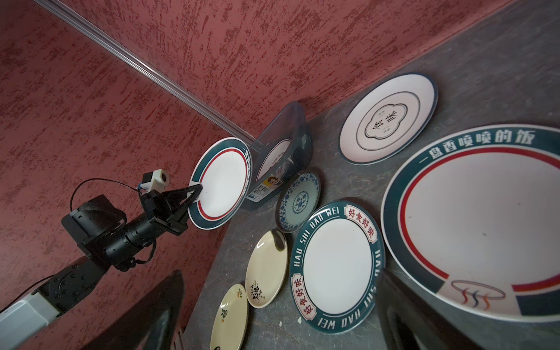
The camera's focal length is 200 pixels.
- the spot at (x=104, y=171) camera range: 65.1 cm
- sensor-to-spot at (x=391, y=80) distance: 38.3 cm
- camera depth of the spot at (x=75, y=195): 60.3 cm
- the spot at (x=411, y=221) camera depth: 24.7 cm
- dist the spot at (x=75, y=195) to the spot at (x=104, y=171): 9.8 cm
